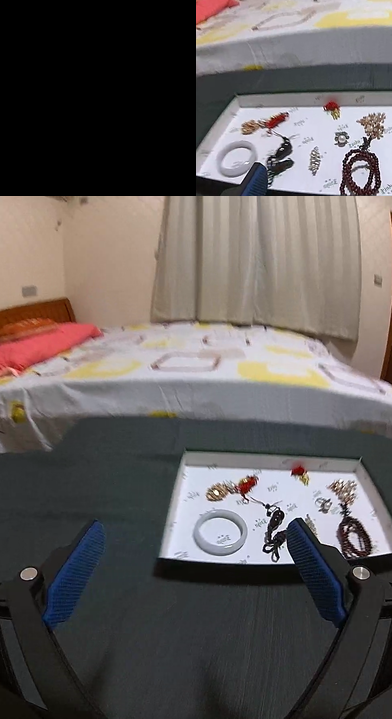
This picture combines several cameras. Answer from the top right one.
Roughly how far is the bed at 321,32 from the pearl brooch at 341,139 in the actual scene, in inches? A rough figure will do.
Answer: roughly 14 inches
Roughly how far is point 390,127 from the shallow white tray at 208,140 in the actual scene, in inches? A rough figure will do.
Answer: roughly 12 inches
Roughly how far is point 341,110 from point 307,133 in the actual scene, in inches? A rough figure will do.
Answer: roughly 3 inches
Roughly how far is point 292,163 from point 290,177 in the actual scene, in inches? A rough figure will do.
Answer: roughly 1 inch
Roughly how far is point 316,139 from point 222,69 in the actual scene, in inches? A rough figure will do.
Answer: roughly 21 inches
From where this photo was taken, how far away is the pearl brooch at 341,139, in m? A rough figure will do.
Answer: roughly 0.33 metres
